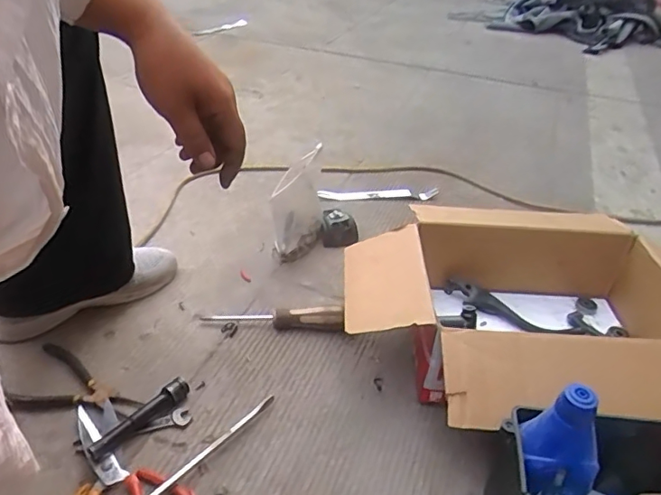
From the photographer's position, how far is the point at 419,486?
0.587 meters

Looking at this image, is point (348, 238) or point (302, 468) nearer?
point (302, 468)

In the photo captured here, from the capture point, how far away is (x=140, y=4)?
42.8 centimetres

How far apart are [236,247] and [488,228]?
0.461 metres

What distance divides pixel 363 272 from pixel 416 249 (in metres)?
0.081

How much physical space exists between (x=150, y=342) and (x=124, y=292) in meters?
0.099

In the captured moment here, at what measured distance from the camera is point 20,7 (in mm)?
217

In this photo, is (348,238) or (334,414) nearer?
(334,414)

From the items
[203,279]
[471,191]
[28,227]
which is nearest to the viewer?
[28,227]

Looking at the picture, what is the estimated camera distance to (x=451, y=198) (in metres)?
1.287

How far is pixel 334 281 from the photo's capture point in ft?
2.882

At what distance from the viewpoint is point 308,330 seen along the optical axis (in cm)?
77.1

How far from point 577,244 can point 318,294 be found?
0.441 m

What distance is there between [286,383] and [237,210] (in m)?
0.436

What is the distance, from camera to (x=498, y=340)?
601 millimetres

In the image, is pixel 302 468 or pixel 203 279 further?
pixel 203 279

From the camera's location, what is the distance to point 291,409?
25.84 inches

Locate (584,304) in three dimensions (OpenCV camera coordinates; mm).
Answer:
(415, 94, 872)

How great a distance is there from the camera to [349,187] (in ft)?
3.867

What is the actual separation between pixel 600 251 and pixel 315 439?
557 millimetres

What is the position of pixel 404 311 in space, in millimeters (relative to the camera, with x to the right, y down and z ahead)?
(87, 74, 625)

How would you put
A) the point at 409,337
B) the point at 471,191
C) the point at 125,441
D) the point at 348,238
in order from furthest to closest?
the point at 471,191, the point at 348,238, the point at 409,337, the point at 125,441

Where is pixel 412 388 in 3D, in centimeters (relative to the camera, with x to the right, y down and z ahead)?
(10.7, 18.5, 70.0)
